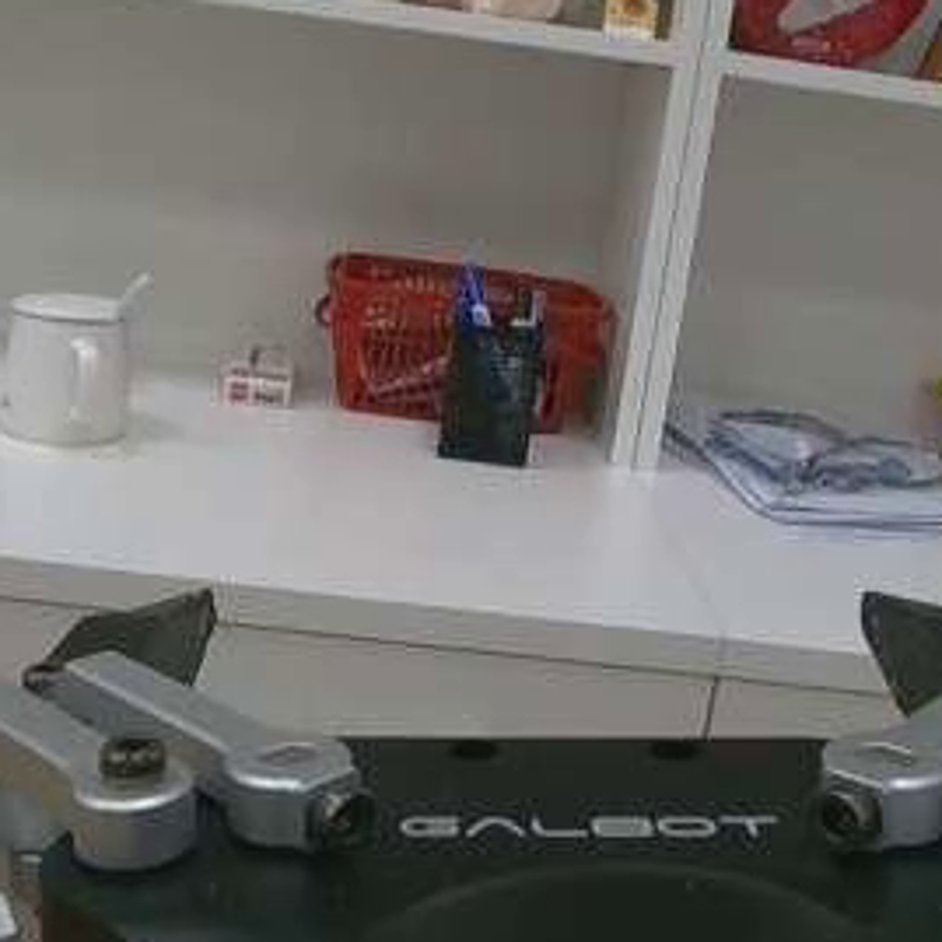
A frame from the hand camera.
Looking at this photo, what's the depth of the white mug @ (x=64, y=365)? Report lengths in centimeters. roughly 96.6 cm
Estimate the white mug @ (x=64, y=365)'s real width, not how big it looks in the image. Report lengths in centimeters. roughly 9.0 cm
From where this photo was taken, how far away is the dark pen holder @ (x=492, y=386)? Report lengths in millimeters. roughly 1078 mm
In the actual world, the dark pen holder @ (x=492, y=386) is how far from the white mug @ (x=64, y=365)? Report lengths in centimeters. roughly 32.4 cm
